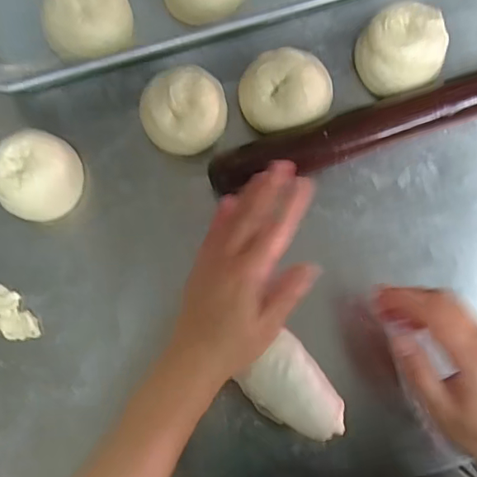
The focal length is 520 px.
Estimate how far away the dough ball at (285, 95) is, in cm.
44.1
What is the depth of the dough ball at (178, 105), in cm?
43.1
